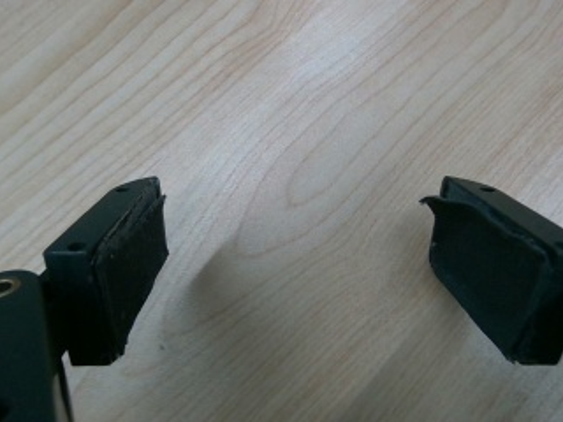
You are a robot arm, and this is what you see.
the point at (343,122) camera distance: 12.3 cm
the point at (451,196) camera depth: 8.9 cm
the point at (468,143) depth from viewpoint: 11.4 cm
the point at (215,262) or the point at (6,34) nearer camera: the point at (215,262)
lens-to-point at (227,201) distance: 11.9 cm
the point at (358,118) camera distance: 12.3 cm
